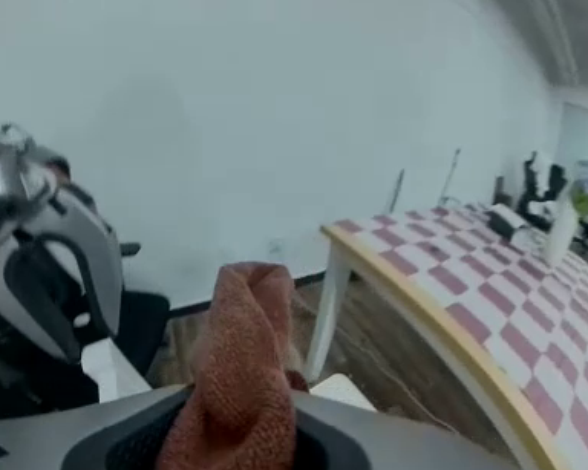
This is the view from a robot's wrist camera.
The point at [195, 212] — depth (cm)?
~96.2 centimeters
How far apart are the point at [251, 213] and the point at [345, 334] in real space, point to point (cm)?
~78.9 centimeters
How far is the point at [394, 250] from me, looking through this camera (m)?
~0.530 meters
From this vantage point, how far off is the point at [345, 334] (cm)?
~117.4 centimeters
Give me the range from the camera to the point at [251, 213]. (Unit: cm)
~110.4 centimeters
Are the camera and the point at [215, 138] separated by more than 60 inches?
no
